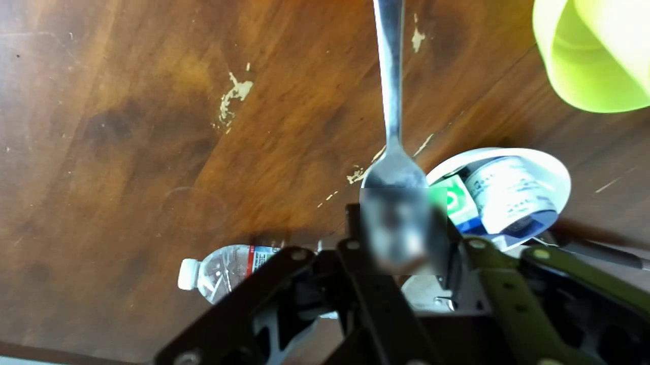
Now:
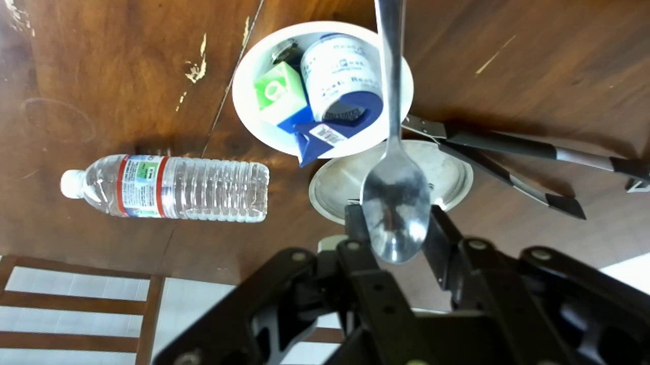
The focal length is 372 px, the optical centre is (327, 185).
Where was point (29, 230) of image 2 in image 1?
[74, 318]
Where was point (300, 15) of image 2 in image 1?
[477, 136]
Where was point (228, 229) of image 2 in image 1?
hidden
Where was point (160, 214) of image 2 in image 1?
hidden
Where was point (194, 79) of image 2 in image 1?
[352, 180]
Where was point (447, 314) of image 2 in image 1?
on the gripper
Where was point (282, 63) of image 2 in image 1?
[455, 175]
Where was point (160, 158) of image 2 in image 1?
hidden
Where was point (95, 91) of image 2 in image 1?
[250, 184]
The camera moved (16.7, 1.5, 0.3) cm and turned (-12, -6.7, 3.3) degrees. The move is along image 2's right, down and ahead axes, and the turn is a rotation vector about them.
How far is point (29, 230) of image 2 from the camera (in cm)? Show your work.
In image 1: (74, 318)
Lens distortion: small
Corrected for the turn = (74, 318) rotated by (12, 6.7, -3.3) degrees = (149, 241)
Shift in x = 149 − 29 = 120 px
Pixels from centre = 149 − 327 = -178 px
Depth = (focal length × move right − pixels from centre × move ahead) ÷ shift = (372 × 16.7 − (-178) × 0.3) ÷ 120 = (6212.4 − (-53.4)) ÷ 120 = 6265.8 ÷ 120 = 52.2 cm
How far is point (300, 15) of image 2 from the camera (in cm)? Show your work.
In image 1: (477, 136)
Lens distortion: small
Corrected for the turn = (477, 136) rotated by (12, 6.7, -3.3) degrees = (535, 37)
Shift in x = 535 − 300 = 235 px
Pixels from centre = 535 − 327 = 208 px
Depth = (focal length × move right − pixels from centre × move ahead) ÷ shift = (372 × 16.7 − 208 × 0.3) ÷ 235 = (6212.4 − 62.4) ÷ 235 = 6150 ÷ 235 = 26.2 cm
